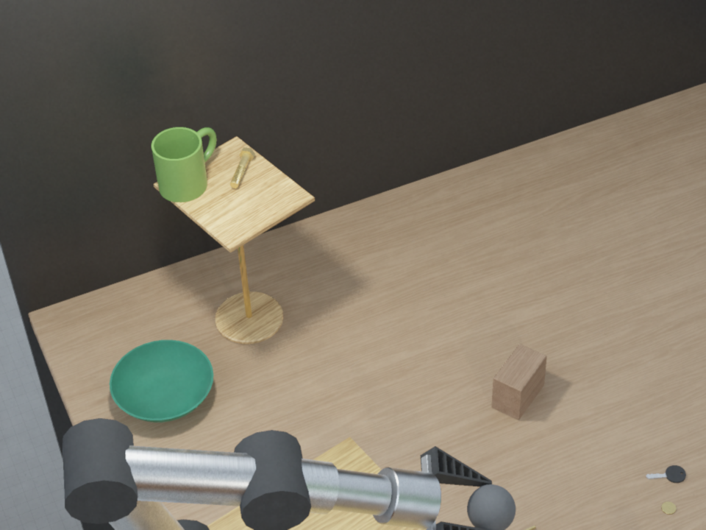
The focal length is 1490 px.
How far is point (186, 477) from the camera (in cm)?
161.0
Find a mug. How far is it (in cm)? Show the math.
Location: (182, 163)
Edges: (183, 127), (183, 202)
Size in the image = 202 - 127 = 75 px
Real size ≈ 10.1 cm
Distance = focal length · real size / size in the image = 1490 · 10.1 / 75 = 200.7 cm
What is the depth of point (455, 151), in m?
2.43
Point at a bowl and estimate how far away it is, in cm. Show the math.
Location: (161, 380)
Edges: (109, 380), (212, 380)
Size in the image = 212 - 109 = 103 px
Real size ≈ 14.7 cm
Distance = focal length · real size / size in the image = 1490 · 14.7 / 103 = 212.7 cm
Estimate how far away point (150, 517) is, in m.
1.66
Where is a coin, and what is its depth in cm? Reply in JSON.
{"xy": [668, 508], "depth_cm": 197.6}
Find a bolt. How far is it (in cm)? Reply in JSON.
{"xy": [242, 165], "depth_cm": 205.7}
